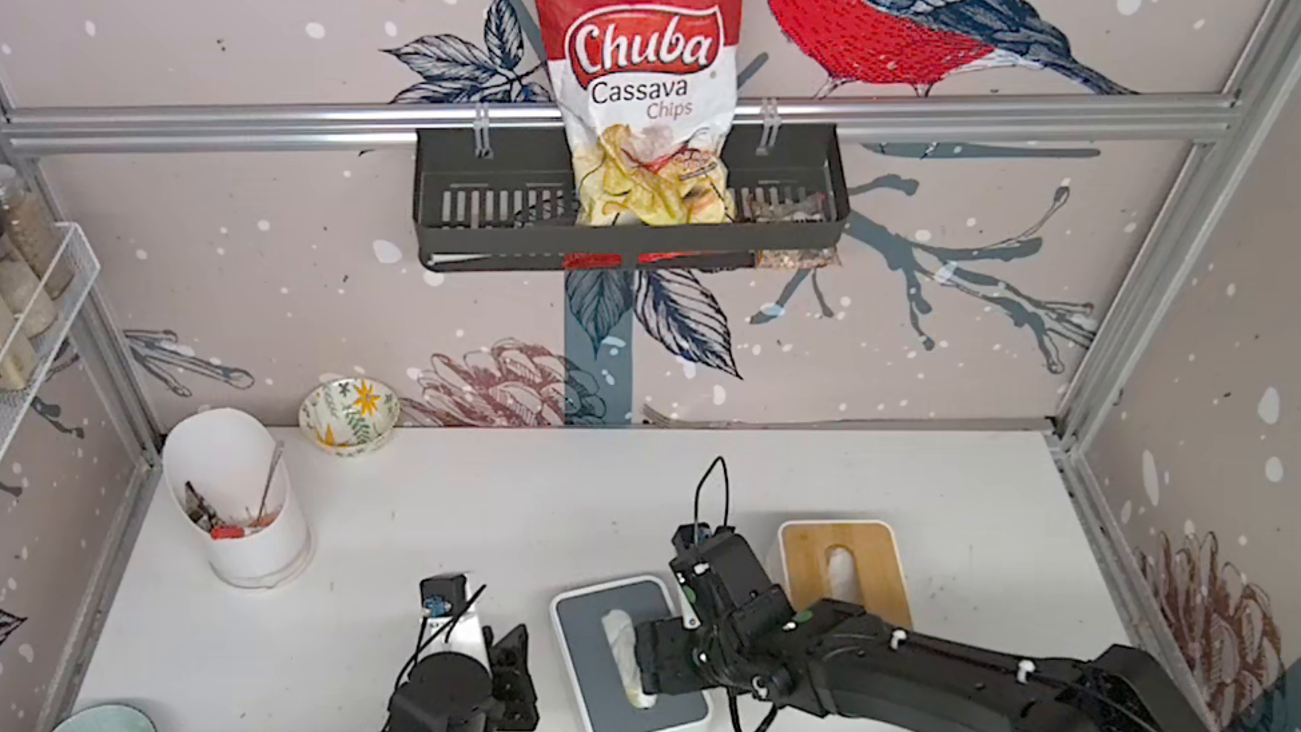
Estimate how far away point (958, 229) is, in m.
1.10
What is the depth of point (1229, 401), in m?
0.99
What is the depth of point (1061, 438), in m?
1.26
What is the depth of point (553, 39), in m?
0.81
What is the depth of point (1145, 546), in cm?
113.8
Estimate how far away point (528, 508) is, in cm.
114.9
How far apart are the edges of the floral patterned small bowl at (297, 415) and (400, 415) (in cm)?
12.5
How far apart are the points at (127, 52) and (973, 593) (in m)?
1.02
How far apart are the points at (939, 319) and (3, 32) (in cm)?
103.7
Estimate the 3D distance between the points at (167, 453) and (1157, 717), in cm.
88.6
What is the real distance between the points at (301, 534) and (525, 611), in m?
0.27
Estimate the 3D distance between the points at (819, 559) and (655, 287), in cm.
38.1
